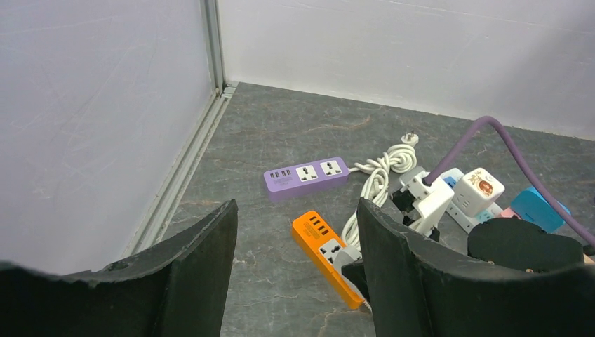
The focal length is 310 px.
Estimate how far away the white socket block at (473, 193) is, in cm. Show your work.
Physical size ~ 7.7 cm
Opposite edges: (459, 208), (492, 175)
Apparent size = sqrt((492 - 459)**2 + (208 - 175)**2) = 47 px
Depth = focal length * physical size / apparent size = 310 * 7.7 / 47 = 50.8 cm
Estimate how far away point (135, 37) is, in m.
0.445
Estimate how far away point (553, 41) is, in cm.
64.5
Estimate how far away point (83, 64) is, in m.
0.358
